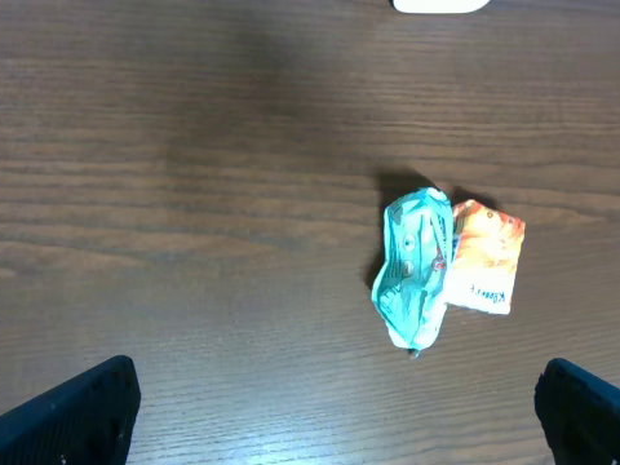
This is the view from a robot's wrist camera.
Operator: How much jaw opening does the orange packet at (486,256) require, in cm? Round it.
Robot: 5 cm
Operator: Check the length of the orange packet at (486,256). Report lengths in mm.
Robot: I'd guess 72 mm.
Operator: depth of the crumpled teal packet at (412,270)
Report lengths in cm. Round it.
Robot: 29 cm, roughly.
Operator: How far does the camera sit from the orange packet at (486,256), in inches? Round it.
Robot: Roughly 12 in from the viewpoint.
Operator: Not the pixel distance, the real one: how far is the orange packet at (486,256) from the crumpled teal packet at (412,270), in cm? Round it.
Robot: ~5 cm
